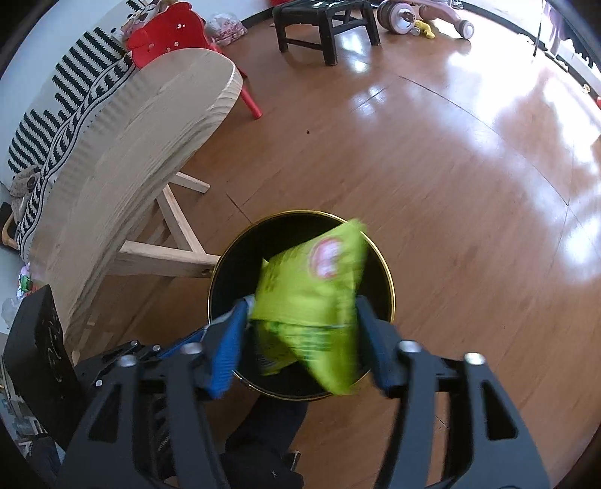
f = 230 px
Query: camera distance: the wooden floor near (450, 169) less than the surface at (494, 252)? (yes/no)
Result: no
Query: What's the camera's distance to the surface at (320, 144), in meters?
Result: 0.655 meters
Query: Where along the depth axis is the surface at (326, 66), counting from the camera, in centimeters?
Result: 78.7 centimeters
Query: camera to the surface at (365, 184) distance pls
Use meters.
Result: 0.584 meters
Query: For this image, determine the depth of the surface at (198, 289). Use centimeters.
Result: 60.2 centimeters
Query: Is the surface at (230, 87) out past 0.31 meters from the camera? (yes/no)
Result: no
